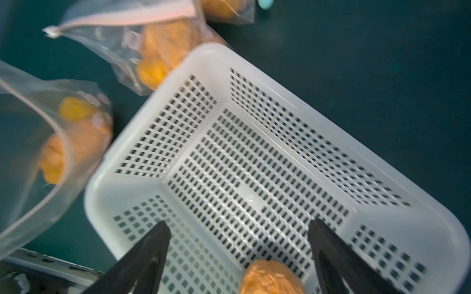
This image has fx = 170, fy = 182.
Please estimate the fingertips' distance from the white perforated basket at x=203, y=56. Give it in inches.
Around 8.3 in, I'd say.
